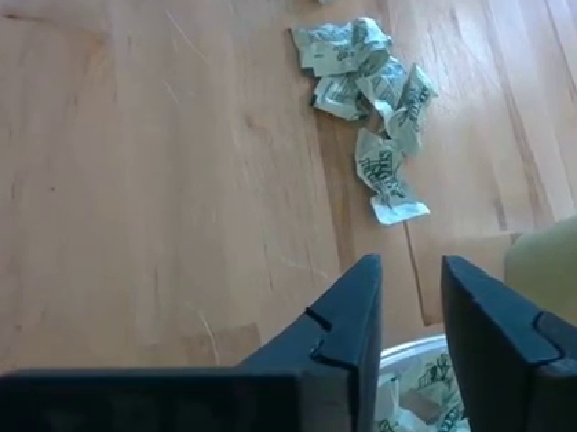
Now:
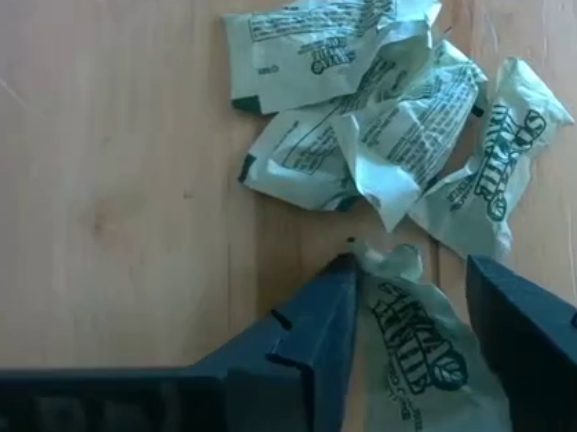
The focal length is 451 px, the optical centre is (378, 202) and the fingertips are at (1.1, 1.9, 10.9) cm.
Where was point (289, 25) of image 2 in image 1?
[327, 36]
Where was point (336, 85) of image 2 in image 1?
[347, 66]
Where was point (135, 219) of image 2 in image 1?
[266, 121]
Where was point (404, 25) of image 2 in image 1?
[379, 42]
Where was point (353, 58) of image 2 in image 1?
[353, 55]
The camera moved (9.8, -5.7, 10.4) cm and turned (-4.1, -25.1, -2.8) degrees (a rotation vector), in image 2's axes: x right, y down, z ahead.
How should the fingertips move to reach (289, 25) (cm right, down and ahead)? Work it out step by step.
Match in image 1: (327, 36)
Lens distortion: small
With the camera's turn undone = (327, 36) rotated by (4.1, 25.1, 2.8) degrees = (542, -10)
Disparity in x = 542 - 289 = 253 px
Pixels from centre = 542 - 378 = 164 px
Depth = (focal length * move right - pixels from centre * move ahead) / disparity = (451 * 9.8 - 164 * 10.4) / 253 = (4419.8 - 1705.6) / 253 = 2714.2 / 253 = 10.7 cm
Right of the camera = (x - centre x) * depth / focal length = (289 - 378) * 10.7 / 451 = -2.1 cm
Down from the camera = (y - centre y) * depth / focal length = (25 - 202) * 10.7 / 451 = -4.2 cm
From the fingertips = (right, down, depth) - fingertips = (-2.1, -4.2, 10.7) - (1.1, 1.9, 10.9) = (-3.2, -6.1, -0.2) cm
Would the fingertips close on that exact spot? no
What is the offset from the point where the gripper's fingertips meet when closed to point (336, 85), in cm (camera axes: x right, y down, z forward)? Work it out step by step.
Match in image 1: (347, 66)
Lens distortion: small
With the camera's turn undone = (347, 66) rotated by (4.1, 25.1, 2.8) degrees = (563, 22)
Disparity in x = 563 - 336 = 227 px
Pixels from centre = 563 - 378 = 185 px
Depth = (focal length * move right - pixels from centre * move ahead) / disparity = (451 * 9.8 - 185 * 10.4) / 227 = (4419.8 - 1924) / 227 = 2495.8 / 227 = 11.0 cm
Right of the camera = (x - centre x) * depth / focal length = (336 - 378) * 11.0 / 451 = -1.0 cm
Down from the camera = (y - centre y) * depth / focal length = (85 - 202) * 11.0 / 451 = -2.9 cm
From the fingertips = (right, down, depth) - fingertips = (-1.0, -2.9, 11.0) - (1.1, 1.9, 10.9) = (-2.1, -4.8, 0.1) cm
Would the fingertips close on that exact spot? no
